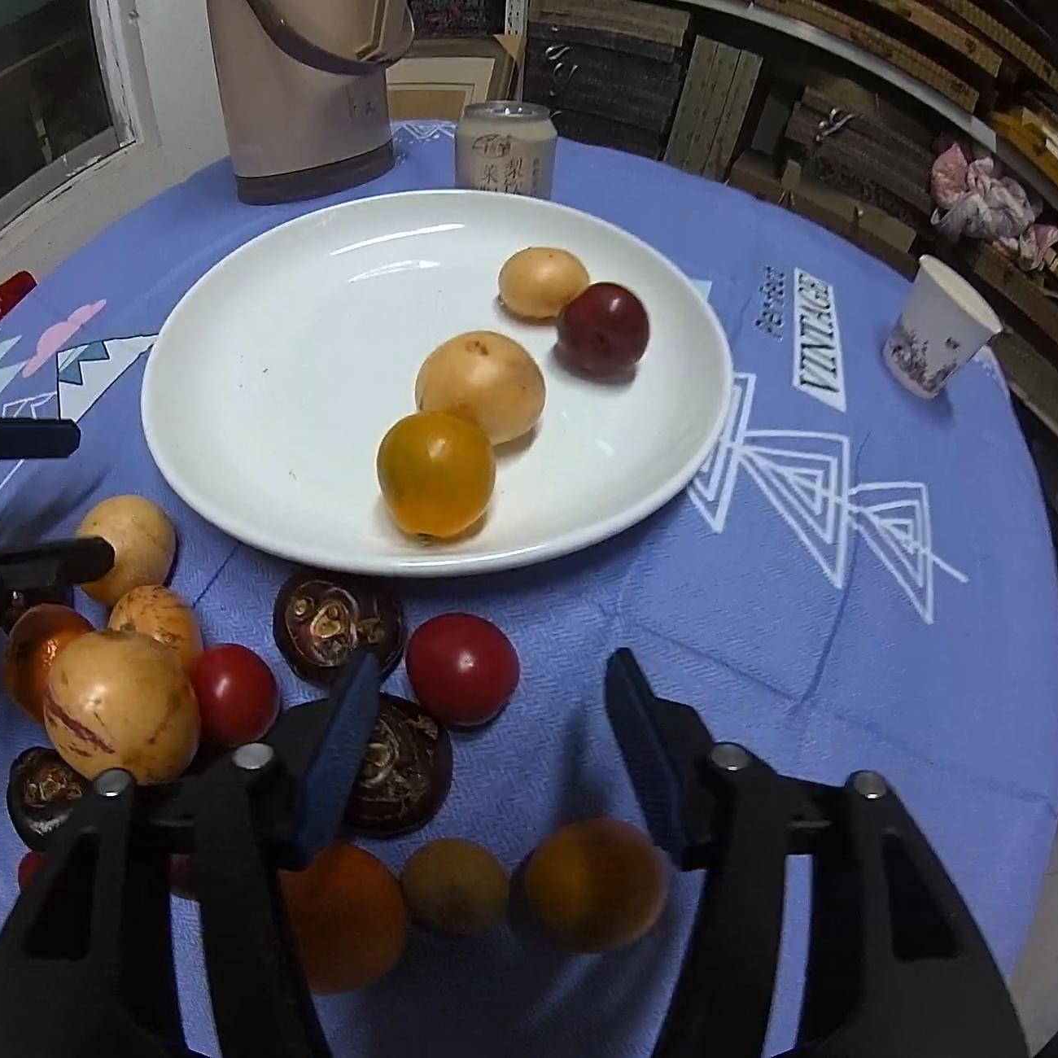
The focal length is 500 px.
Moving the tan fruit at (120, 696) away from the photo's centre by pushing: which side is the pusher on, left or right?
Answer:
right
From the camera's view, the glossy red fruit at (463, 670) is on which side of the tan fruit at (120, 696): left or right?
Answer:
right
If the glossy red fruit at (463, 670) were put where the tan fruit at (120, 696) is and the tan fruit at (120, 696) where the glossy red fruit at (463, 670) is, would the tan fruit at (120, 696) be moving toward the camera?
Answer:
no
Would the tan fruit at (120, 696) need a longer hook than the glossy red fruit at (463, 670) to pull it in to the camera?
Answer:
no
